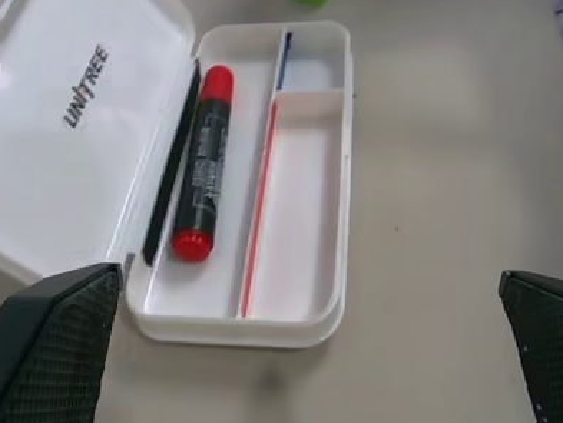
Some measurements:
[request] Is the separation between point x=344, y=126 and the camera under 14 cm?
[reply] No.
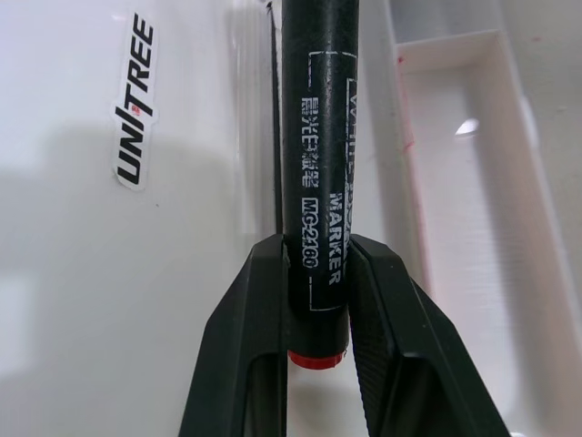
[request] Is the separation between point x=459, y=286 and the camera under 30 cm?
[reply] Yes.
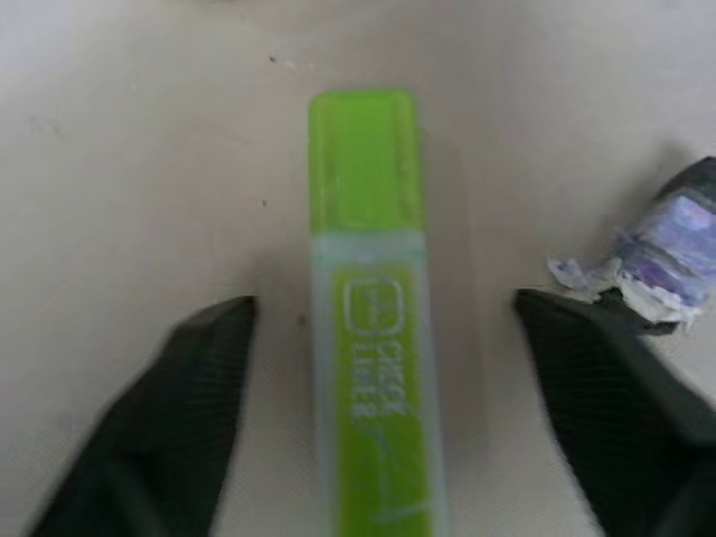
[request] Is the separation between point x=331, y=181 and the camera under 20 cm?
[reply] Yes.
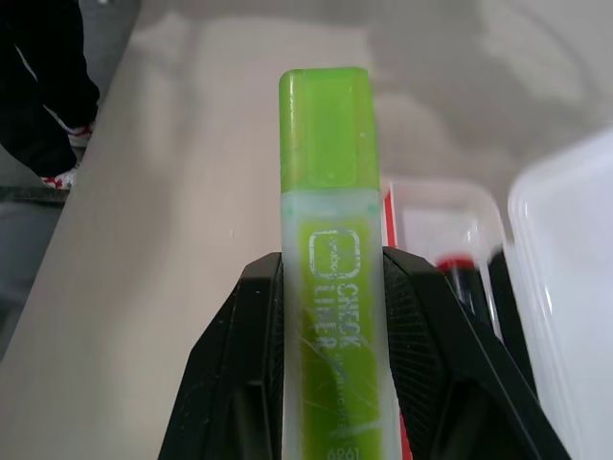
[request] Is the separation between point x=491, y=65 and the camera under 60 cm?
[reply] Yes.
